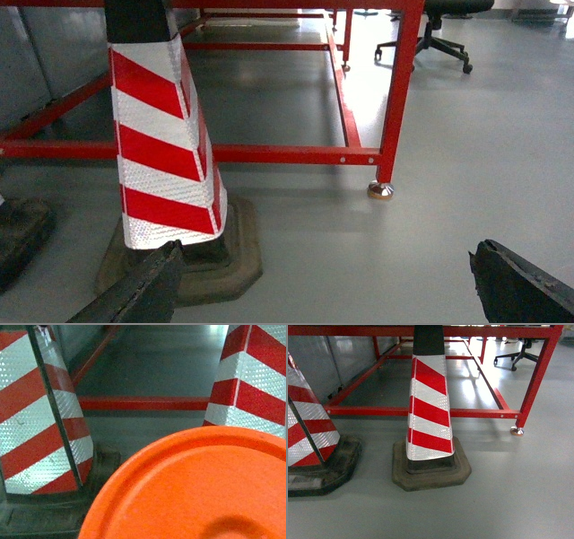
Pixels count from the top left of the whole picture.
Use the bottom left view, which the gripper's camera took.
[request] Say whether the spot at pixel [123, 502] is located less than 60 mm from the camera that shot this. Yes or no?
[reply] No.
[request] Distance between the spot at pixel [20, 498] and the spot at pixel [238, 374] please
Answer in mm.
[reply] Roughly 626 mm.
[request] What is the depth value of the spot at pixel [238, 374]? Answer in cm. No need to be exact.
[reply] Roughly 63 cm.
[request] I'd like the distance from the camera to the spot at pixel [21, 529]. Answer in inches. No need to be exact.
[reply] Roughly 29 in.
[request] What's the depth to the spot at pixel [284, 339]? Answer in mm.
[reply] Roughly 594 mm.
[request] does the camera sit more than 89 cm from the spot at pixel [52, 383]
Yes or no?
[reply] No.
